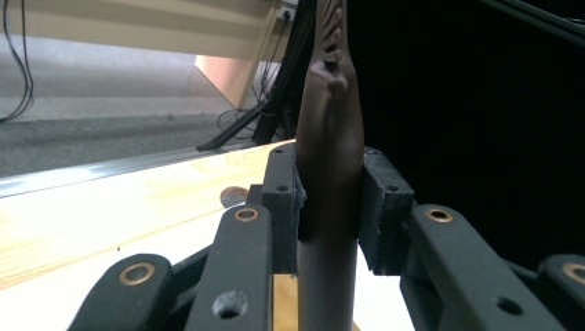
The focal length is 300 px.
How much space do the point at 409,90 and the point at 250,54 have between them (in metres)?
0.965

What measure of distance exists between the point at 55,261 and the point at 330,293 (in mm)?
253

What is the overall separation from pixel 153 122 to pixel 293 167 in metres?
1.601

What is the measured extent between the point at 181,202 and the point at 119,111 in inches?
54.60

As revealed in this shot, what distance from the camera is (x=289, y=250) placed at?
82 millimetres

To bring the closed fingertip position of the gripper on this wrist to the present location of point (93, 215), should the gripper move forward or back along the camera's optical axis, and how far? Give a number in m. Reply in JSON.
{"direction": "forward", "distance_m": 0.172}

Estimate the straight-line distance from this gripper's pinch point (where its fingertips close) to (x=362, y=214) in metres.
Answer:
0.027

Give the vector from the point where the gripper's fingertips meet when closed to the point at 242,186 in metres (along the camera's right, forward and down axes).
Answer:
(-0.076, 0.282, 0.026)

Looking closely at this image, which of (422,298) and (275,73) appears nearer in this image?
(422,298)

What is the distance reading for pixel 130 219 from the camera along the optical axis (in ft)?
0.970

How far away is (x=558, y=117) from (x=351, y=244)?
3.563 ft

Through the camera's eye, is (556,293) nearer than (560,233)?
Yes

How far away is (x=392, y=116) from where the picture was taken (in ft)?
3.907

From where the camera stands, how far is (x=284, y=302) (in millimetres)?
200

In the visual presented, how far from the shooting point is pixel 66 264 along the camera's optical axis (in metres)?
0.237

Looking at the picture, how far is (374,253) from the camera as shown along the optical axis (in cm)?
8.2

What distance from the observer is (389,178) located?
3.26 inches

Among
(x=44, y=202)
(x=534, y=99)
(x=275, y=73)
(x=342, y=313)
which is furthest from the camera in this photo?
(x=275, y=73)

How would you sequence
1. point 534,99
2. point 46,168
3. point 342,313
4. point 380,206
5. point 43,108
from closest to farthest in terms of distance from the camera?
point 380,206 < point 342,313 < point 534,99 < point 46,168 < point 43,108

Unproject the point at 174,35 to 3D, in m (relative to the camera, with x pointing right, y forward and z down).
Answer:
(-0.550, 1.387, -0.608)

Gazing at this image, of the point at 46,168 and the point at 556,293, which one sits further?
the point at 46,168

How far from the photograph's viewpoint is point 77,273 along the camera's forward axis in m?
0.225

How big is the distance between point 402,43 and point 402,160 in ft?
1.462

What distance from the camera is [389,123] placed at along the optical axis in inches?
47.47

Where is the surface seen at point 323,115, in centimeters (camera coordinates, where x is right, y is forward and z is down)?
(0.9, 8.3, -1.4)

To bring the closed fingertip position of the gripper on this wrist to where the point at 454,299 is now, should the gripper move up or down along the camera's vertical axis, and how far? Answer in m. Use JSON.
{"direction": "down", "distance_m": 0.022}

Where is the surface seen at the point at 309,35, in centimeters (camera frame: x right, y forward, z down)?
(7.8, 136.1, -59.5)
